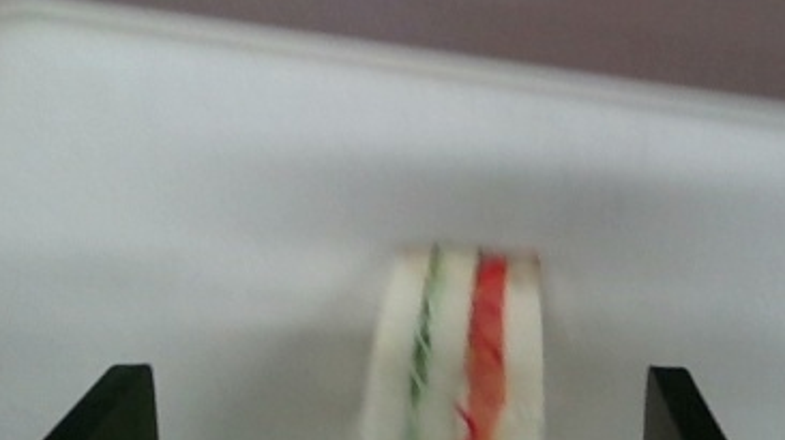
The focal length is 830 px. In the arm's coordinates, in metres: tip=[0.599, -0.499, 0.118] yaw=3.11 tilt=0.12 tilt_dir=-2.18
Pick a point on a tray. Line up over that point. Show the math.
Tray: at (99, 166)
Spot straight below the gripper: (408, 248)
Gap right in the picture ≈ -0.098 m
Gap up in the picture ≈ 0.029 m
Picture right, in the arm's axes = (cos(yaw), sin(yaw)) = (cos(3.11), sin(3.11)) = (-1.000, 0.032)
Picture up, in the arm's axes = (-sin(yaw), cos(yaw)) = (-0.032, -1.000)
Move = gap right * picture right + gap up * picture up = -0.098 * (-1.000, 0.032) + 0.029 * (-0.032, -1.000) = (0.097, -0.032) m
Goal = tip + move = (0.599, -0.499) + (0.097, -0.032) = (0.696, -0.531) m
Length of the move = sqrt(0.097^2 + (-0.032)^2) = 0.102 m
Lined up before moving (within 0.02 m)? 0.102 >= 0.02, so no
